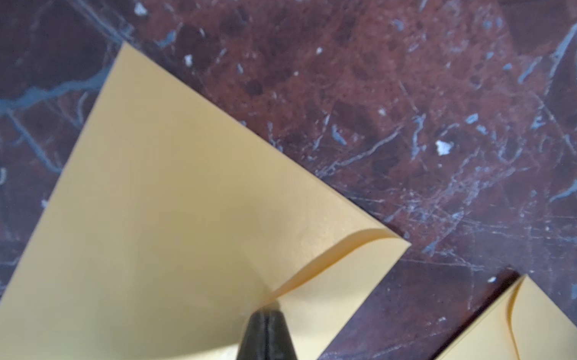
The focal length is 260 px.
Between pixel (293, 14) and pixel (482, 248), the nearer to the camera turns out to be pixel (293, 14).
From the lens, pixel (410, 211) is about 9.9 centimetres away.
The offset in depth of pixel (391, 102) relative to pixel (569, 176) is -2.6 centimetres.
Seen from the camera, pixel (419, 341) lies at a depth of 12.0 centimetres.
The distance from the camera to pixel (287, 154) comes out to 8.2 centimetres.
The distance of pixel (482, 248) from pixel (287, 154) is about 9.1 centimetres.
